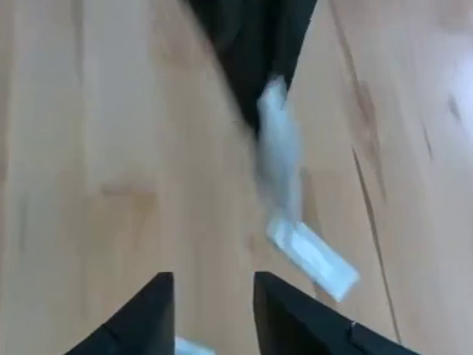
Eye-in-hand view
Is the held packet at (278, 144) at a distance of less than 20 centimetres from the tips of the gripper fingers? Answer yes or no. Yes
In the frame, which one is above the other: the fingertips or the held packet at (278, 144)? The held packet at (278, 144)
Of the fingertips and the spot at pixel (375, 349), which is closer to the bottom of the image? The spot at pixel (375, 349)
